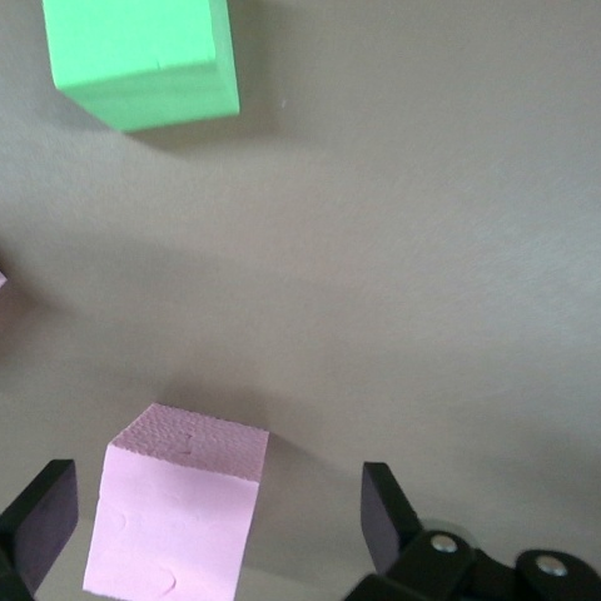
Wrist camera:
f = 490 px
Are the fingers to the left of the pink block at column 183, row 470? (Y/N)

N

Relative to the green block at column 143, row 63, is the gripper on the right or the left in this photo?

right

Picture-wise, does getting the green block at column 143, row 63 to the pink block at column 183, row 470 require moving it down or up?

down

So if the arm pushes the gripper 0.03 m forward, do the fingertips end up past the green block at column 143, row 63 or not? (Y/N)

Y

